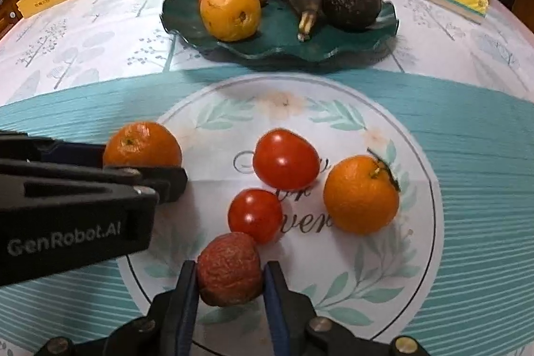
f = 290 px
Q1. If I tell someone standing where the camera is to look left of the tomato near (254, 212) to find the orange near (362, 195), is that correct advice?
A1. No

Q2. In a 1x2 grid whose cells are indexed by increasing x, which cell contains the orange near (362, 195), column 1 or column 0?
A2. Column 1

